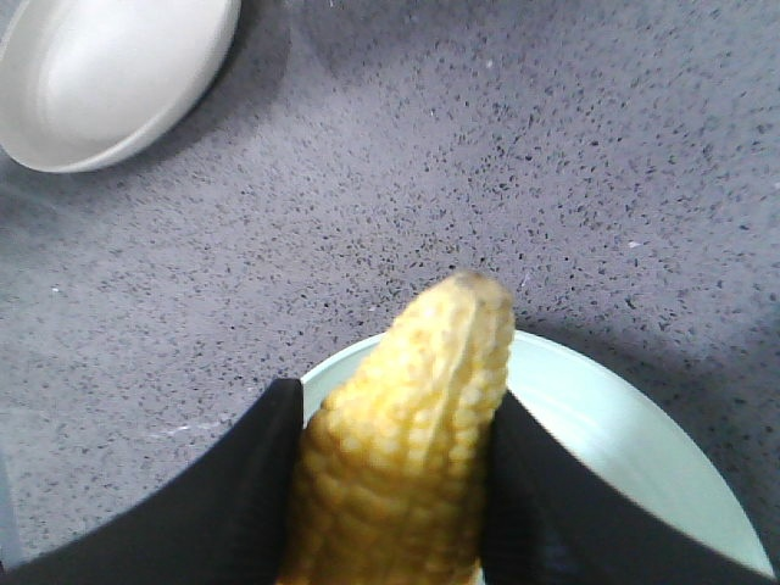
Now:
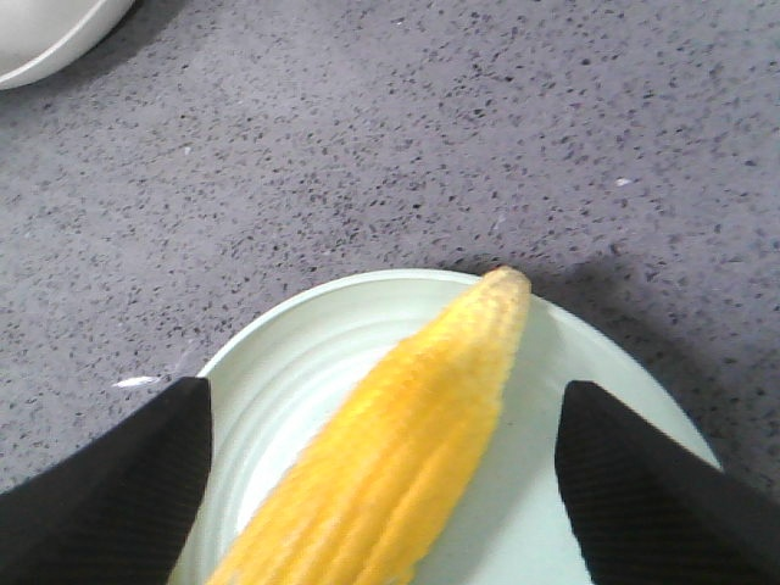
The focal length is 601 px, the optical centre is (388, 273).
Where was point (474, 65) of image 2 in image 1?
[498, 146]
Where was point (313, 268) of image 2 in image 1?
[361, 322]
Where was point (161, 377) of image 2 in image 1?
[222, 422]
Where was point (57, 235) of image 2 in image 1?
[129, 297]
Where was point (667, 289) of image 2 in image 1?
[679, 338]
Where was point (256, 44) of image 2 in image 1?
[307, 131]
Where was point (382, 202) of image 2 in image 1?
[420, 264]
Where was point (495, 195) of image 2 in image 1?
[521, 257]
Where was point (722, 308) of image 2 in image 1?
[729, 354]
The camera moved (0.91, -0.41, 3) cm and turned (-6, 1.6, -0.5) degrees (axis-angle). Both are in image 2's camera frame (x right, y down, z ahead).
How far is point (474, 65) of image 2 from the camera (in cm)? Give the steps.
In image 1: (498, 146)
Lens distortion: small
With the camera's turn undone = (498, 146) rotated by (6, -1.6, 0.5) degrees = (485, 80)
Parallax in y = 80 - 65 = 15 px
Pixels from centre = 80 - 273 = -193 px
Depth = (focal length × move down - pixels from centre × move ahead) / parallax = (601 × (-0.41) - (-193) × 3) / 15 = (-246.41 - (-579)) / 15 = 332.59 / 15 = 22.2 cm
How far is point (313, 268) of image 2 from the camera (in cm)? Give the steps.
In image 1: (361, 322)
Lens distortion: small
With the camera's turn undone = (361, 322) rotated by (6, -1.6, 0.5) degrees = (344, 259)
Parallax in x = 344 - 313 = 31 px
Pixels from centre = 344 - 388 = -44 px
Depth = (focal length × move right - pixels from centre × move ahead) / parallax = (601 × 0.91 - (-44) × 3) / 31 = (546.91 - (-132)) / 31 = 678.91 / 31 = 21.9 cm
